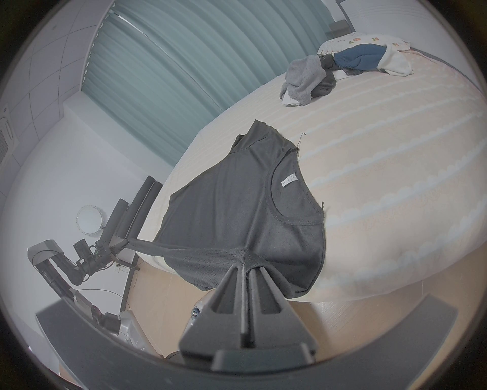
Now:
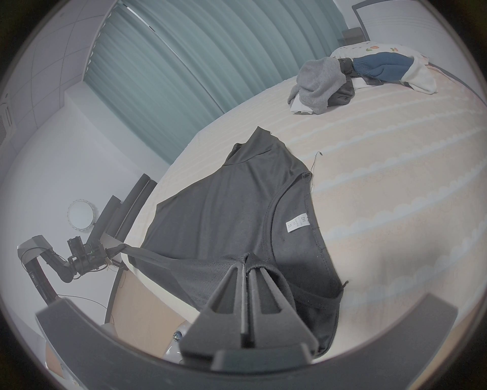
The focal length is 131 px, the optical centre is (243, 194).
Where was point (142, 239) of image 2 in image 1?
[158, 227]
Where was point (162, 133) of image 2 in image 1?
[164, 136]
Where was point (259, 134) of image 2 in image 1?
[257, 126]
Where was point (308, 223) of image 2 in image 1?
[296, 179]
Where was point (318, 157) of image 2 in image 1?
[303, 136]
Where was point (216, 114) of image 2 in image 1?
[216, 113]
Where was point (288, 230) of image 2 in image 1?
[283, 185]
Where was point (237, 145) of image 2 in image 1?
[239, 136]
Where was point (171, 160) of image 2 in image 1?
[175, 160]
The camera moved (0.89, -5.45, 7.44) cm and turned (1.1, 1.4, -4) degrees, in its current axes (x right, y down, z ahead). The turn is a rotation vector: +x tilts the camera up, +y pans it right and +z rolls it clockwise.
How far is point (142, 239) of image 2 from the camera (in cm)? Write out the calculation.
Match in image 1: (158, 227)
Lens distortion: too large to triangulate
Estimated depth: about 47.4 cm
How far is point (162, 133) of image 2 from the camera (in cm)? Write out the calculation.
Match in image 1: (164, 136)
Lens distortion: too large to triangulate
Estimated depth: about 181.8 cm
